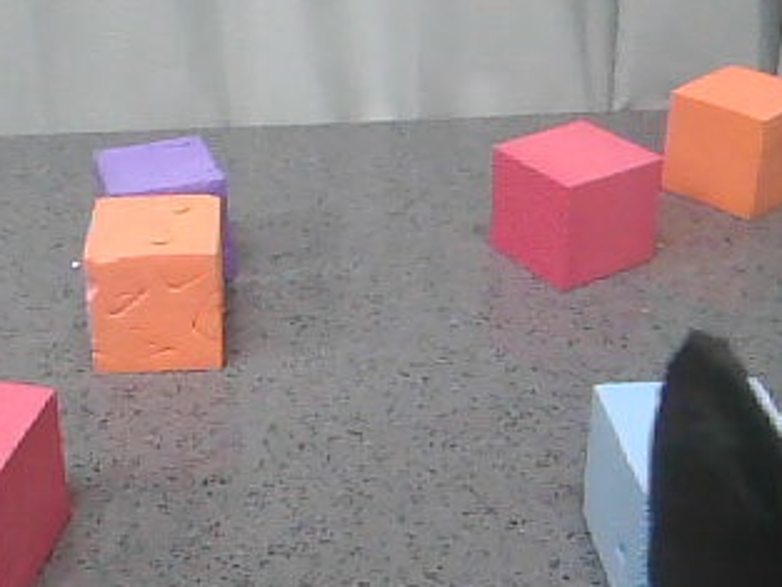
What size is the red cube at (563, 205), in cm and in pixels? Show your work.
True size ~ 8.2 cm
Edges: (494, 203), (656, 209)
Apparent size = sqrt((656 - 494)**2 + (209 - 203)**2) = 162 px
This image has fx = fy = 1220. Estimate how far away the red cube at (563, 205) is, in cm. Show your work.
Distance from the camera = focal length * true size / apparent size = 1220 * 8.2 / 162 = 61.8 cm
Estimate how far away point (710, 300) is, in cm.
61.0
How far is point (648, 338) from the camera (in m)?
0.582
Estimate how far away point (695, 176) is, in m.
0.701
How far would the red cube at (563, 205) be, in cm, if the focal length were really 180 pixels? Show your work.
Distance from the camera = focal length * true size / apparent size = 180 * 8.2 / 162 = 9.1 cm
